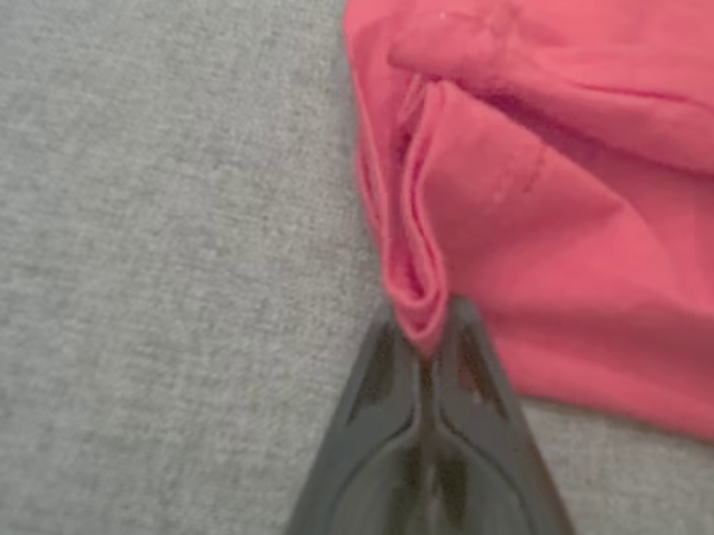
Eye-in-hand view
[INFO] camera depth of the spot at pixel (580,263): 10.3 centimeters.
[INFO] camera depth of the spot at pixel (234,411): 9.4 centimeters.
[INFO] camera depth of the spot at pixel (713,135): 11.0 centimeters.
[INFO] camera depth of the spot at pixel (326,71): 13.3 centimeters.
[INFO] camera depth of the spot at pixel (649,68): 11.5 centimeters.
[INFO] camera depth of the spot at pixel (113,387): 9.4 centimeters.
